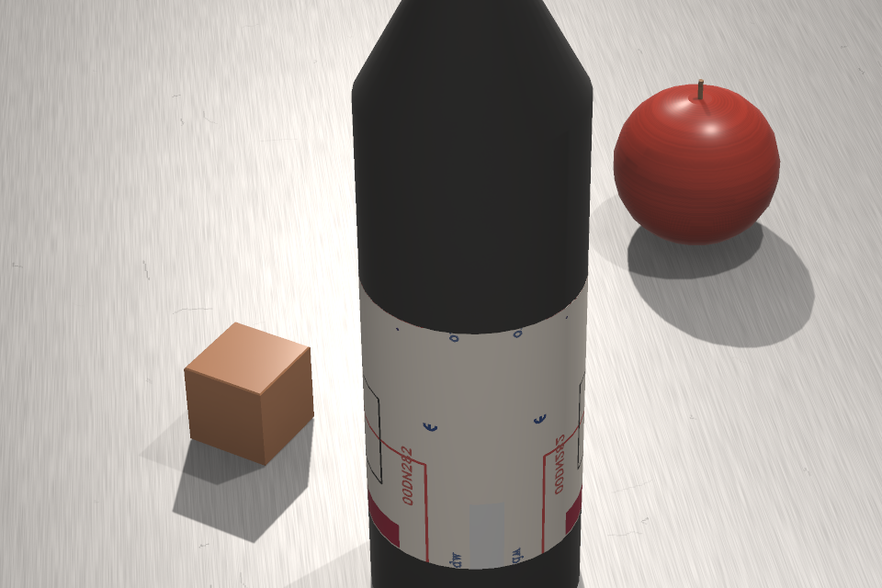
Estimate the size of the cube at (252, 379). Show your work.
Physical size ~ 5.6 cm
Edges: (227, 451), (270, 333)
Size in pixels = sqrt((270 - 227)**2 + (451 - 333)**2) = 126 px
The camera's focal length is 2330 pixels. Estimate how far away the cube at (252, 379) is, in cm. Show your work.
Distance from the camera = focal length * physical size / size in pixels = 2330 * 5.6 / 126 = 103.6 cm
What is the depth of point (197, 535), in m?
1.000
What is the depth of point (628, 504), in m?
1.013
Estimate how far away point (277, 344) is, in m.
1.044
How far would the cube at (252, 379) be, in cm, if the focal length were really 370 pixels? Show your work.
Distance from the camera = focal length * physical size / size in pixels = 370 * 5.6 / 126 = 16.4 cm
